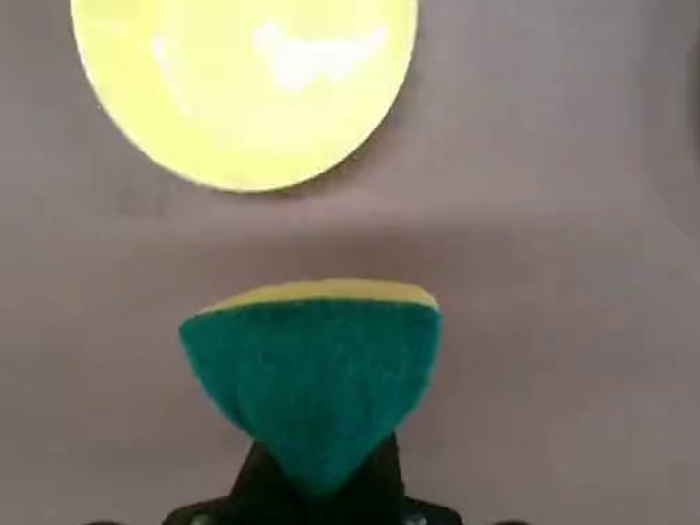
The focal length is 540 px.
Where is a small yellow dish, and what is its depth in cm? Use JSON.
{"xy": [247, 67], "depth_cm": 22.1}
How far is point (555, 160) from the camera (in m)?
0.228
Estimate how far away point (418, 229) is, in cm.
23.8
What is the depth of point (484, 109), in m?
0.225
